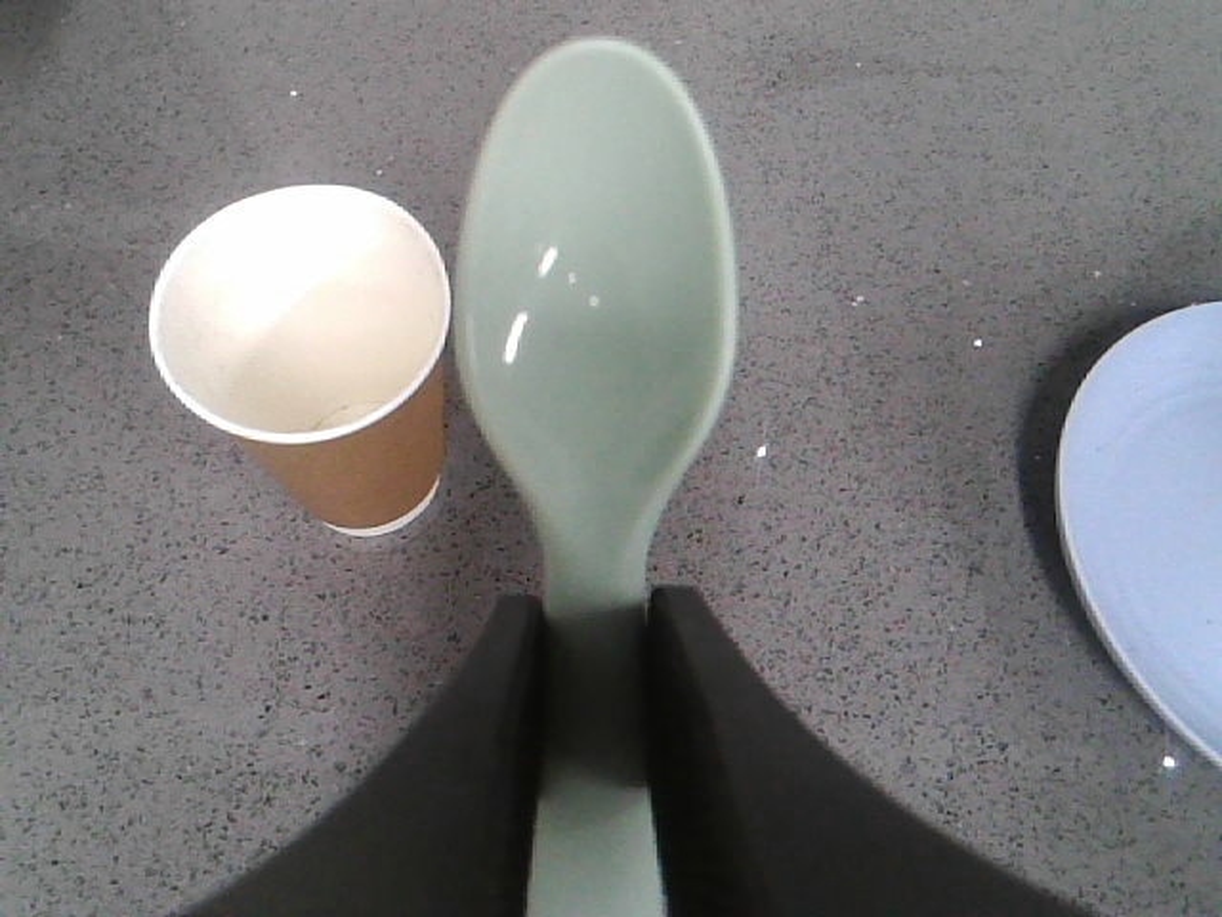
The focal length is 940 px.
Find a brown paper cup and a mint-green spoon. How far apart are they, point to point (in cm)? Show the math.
Brown paper cup: at (316, 352), depth ≈ 34.9 cm
Mint-green spoon: at (596, 308), depth ≈ 14.2 cm
Gap across the image ≈ 10.3 cm
Depth gap = 34.9 - 14.2 = 20.7 cm
Distance = √(gap across the image² + depth gap²) = √(10.3² + 20.7²) = 23.1 cm
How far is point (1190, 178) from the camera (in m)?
0.493
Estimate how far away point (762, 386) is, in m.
0.420
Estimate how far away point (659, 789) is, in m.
0.104
